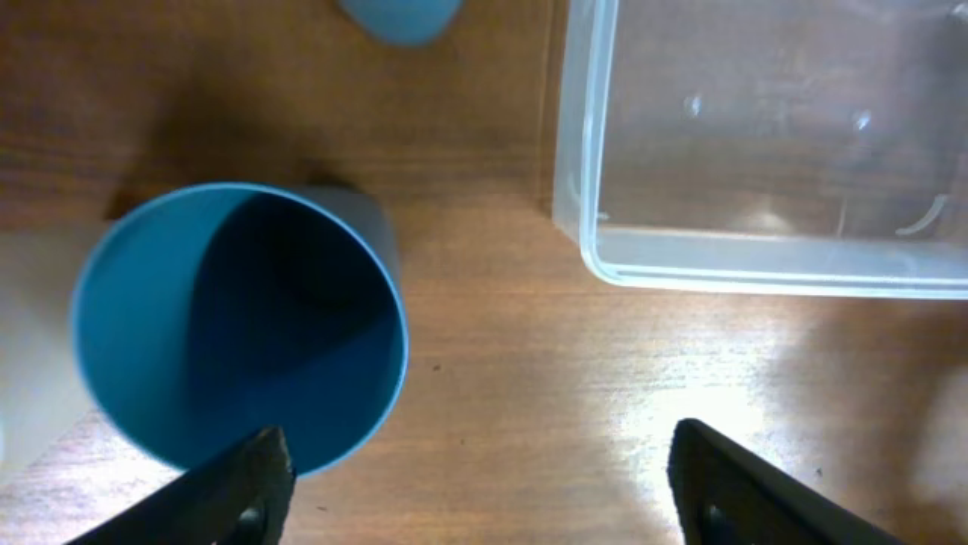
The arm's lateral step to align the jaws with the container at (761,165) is 182 mm right.
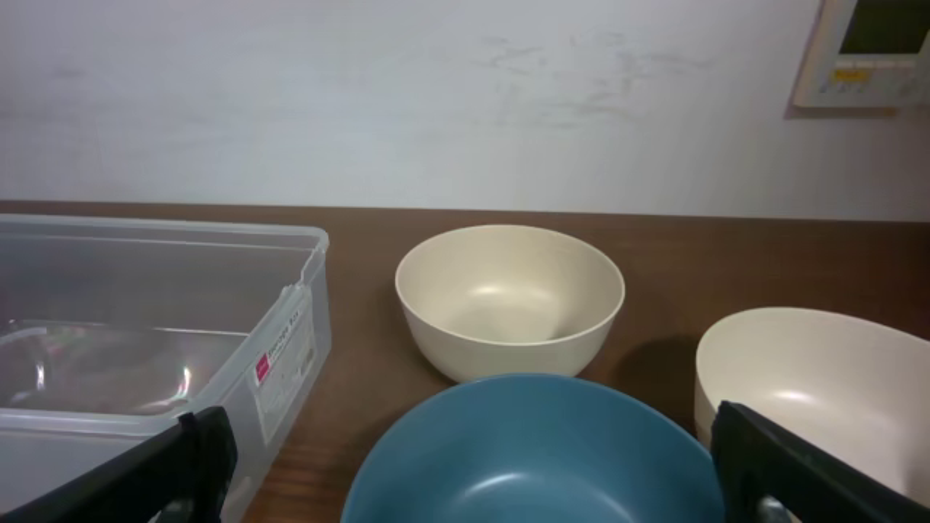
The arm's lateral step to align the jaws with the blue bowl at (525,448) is 35 mm right.
